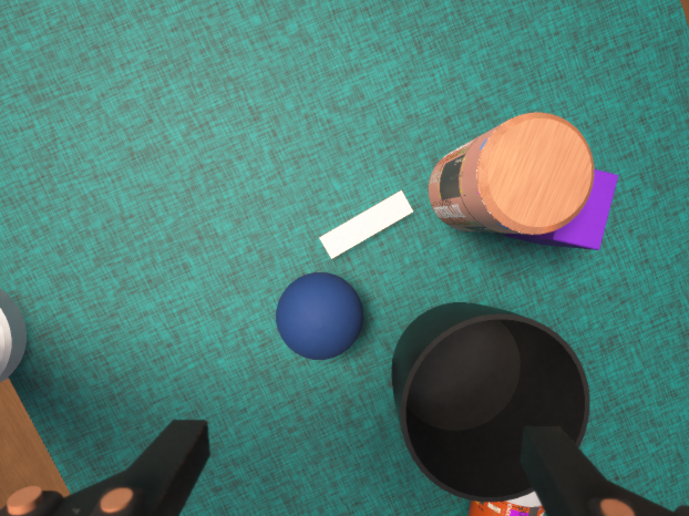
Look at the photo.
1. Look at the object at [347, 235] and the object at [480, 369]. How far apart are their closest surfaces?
~8 centimeters
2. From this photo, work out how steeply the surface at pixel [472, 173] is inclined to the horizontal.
~89°
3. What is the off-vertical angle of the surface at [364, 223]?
~90°
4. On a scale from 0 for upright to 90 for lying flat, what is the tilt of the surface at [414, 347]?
~3°
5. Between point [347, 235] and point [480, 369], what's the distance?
~16 centimeters
